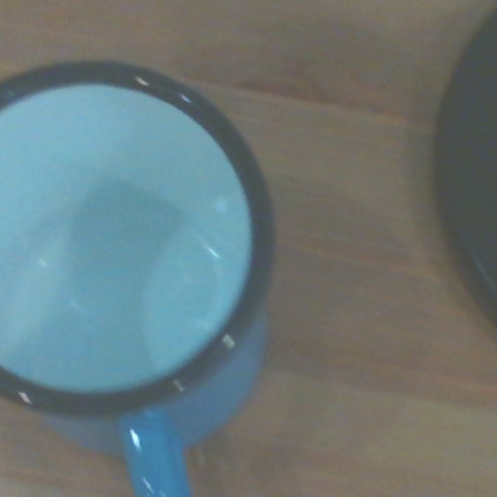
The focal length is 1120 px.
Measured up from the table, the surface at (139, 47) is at 0.0 cm.
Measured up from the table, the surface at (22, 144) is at 6.2 cm.
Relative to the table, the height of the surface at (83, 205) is 2.2 cm.
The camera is 34.3 cm above the table.
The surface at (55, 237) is 1.6 cm above the table.
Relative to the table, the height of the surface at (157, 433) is 6.3 cm.
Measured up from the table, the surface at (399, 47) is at 0.0 cm.
